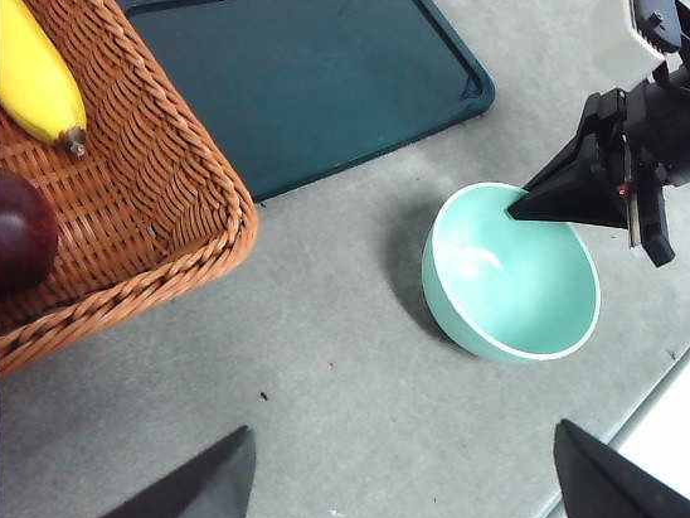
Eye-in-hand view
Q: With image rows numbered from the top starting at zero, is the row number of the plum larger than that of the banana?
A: Yes
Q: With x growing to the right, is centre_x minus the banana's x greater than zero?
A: Yes
